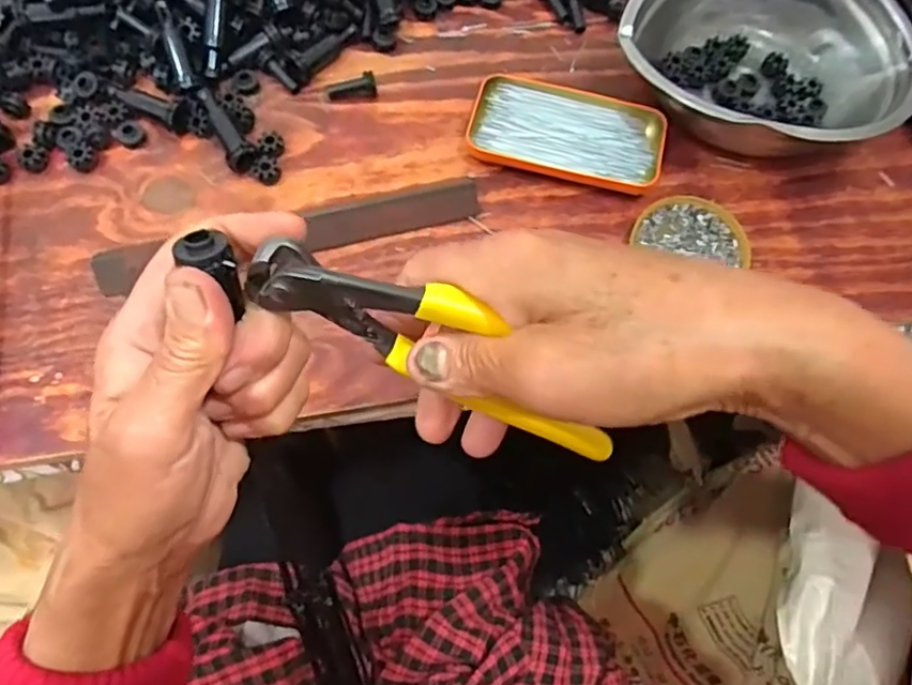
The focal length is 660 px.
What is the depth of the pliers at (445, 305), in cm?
24.6
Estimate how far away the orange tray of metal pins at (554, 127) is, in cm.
50.0
